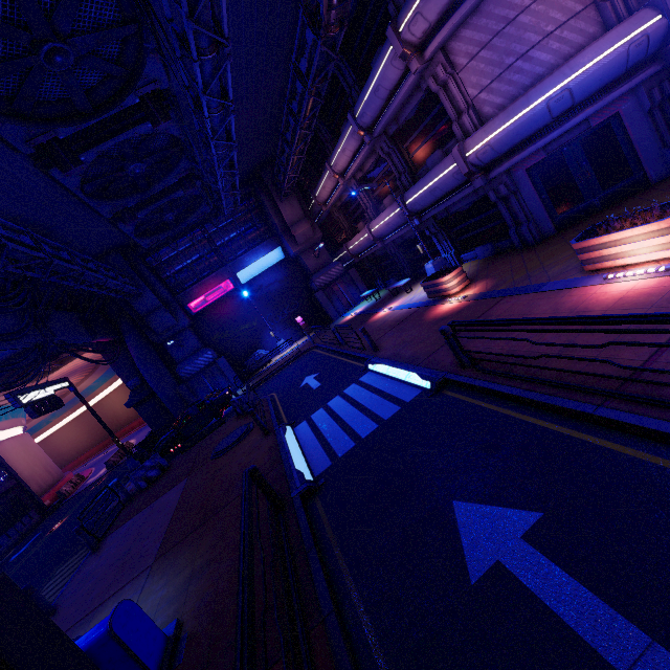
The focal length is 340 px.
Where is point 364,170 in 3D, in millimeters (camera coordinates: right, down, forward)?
(1802, -9959, 20234)

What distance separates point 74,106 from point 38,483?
3643cm

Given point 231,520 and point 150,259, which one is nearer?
point 231,520

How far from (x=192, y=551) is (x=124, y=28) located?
13.2 m

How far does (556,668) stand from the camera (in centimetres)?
270

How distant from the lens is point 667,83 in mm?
10148

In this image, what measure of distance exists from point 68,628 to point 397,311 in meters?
15.3

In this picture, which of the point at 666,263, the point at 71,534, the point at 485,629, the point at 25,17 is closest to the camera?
the point at 485,629

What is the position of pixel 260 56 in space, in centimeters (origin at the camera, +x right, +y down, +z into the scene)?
(-320, -1191, 1430)

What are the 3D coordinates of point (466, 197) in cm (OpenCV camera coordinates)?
(585, -613, 1491)

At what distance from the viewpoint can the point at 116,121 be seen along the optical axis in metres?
11.7

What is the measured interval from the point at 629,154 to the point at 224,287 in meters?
26.2

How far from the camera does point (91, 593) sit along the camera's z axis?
877cm

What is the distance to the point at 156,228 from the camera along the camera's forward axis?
2170 cm

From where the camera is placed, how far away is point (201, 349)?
26062 mm

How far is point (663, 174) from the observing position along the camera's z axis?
35.3 feet

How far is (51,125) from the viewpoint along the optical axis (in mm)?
9961

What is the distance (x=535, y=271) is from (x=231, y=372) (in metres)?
21.5

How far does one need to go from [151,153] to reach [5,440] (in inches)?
1339

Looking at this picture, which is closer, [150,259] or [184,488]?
[184,488]

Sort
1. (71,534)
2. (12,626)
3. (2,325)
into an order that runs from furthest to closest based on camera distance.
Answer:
(71,534) > (2,325) > (12,626)

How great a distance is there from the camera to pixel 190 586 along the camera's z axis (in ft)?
20.9

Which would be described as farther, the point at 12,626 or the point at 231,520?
the point at 231,520
